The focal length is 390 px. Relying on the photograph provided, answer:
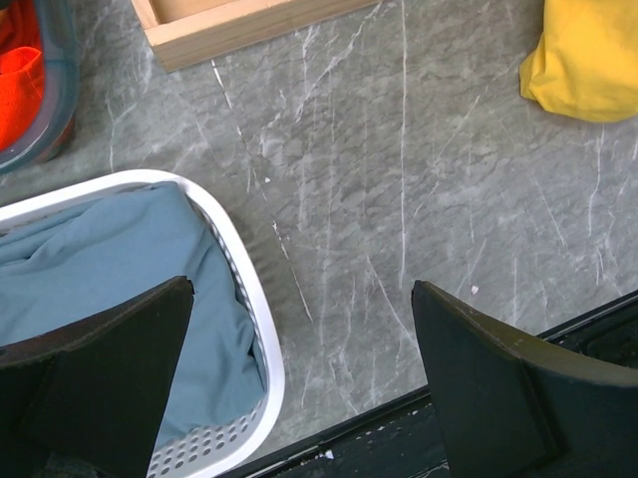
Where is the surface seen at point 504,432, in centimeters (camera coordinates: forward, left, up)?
(7.6, -3.7, -3.8)

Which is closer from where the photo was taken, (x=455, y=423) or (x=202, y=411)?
(x=455, y=423)

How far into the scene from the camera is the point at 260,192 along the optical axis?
389 mm

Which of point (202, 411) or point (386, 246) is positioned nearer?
point (202, 411)

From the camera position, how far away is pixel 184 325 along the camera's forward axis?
0.140 metres

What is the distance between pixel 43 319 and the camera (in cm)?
33.0

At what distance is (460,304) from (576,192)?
40.7 centimetres

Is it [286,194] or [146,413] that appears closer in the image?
[146,413]

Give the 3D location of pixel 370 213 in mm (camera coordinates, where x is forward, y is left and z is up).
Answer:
(402, -54, 29)

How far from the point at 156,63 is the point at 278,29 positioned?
12.6cm

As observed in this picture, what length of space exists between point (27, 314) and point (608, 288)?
58.2cm

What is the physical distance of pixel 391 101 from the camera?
0.408 m

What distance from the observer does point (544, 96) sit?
0.400m

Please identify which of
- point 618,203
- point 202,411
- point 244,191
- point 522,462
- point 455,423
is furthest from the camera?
point 618,203

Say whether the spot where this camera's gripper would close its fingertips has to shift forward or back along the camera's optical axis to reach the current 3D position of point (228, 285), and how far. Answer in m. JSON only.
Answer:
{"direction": "forward", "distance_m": 0.187}

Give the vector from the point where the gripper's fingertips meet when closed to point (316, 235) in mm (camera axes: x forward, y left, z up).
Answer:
(245, -5, 24)

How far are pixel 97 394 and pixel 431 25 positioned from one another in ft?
1.501

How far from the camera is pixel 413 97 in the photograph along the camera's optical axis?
411 mm

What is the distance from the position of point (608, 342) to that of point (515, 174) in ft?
0.699

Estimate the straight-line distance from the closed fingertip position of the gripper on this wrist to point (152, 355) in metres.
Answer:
0.058

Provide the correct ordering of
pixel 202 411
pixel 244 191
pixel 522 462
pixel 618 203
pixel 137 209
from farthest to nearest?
pixel 618 203
pixel 244 191
pixel 202 411
pixel 137 209
pixel 522 462

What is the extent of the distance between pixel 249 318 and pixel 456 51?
0.352m

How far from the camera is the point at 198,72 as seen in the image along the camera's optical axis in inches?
15.18

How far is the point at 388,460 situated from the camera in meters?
0.394

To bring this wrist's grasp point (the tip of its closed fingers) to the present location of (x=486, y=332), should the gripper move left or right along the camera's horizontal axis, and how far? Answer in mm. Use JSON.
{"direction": "right", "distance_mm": 46}

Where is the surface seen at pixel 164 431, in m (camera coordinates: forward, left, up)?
(0.338, 0.133, -0.166)

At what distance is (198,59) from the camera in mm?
382
